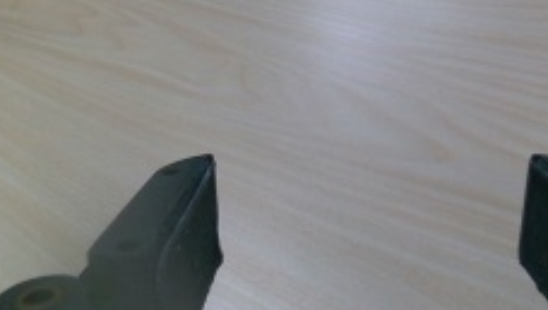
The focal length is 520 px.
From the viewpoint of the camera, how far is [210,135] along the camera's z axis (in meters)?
0.241

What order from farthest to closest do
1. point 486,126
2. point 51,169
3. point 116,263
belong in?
point 51,169 > point 486,126 > point 116,263

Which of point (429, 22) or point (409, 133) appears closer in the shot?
point (409, 133)

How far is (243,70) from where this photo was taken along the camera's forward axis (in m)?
0.271

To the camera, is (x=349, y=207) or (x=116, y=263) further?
(x=349, y=207)

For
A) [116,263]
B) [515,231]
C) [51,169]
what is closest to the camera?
[116,263]

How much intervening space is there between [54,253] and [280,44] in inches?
5.89

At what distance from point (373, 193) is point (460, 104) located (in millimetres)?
61

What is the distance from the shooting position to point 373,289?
17.0 centimetres

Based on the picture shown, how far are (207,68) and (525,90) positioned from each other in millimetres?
157

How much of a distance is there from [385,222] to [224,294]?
0.062 m

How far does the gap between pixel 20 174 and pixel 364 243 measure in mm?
164

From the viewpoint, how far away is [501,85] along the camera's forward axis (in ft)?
0.734

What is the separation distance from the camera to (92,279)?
0.070m

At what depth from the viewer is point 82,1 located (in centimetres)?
36.8

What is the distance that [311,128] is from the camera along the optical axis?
0.231 meters

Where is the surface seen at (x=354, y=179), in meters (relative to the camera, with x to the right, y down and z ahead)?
(0.032, 0.010, 0.205)

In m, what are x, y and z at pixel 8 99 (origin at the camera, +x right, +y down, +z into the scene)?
(-0.143, -0.030, 0.298)

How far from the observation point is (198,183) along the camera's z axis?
0.092 metres

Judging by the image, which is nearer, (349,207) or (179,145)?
(349,207)

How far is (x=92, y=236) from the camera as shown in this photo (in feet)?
0.700

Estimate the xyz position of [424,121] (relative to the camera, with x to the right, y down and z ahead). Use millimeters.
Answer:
(65, -14, 219)

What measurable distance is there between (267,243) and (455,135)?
0.290 ft
